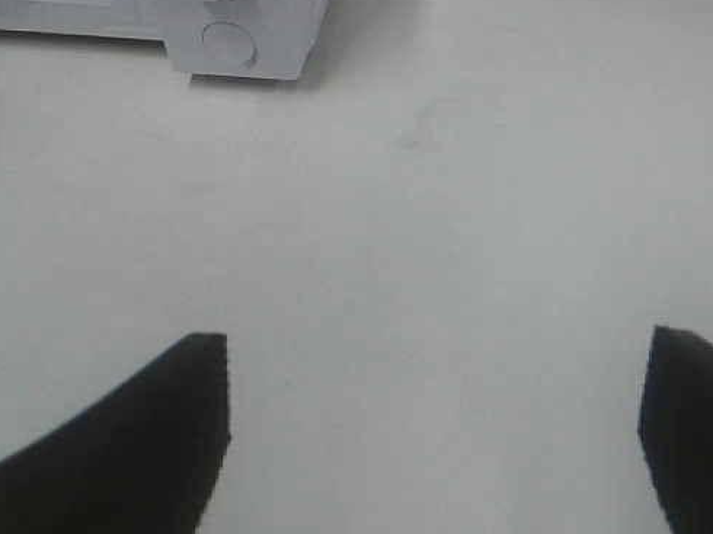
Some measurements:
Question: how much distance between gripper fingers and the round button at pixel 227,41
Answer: The round button at pixel 227,41 is 43 centimeters away.

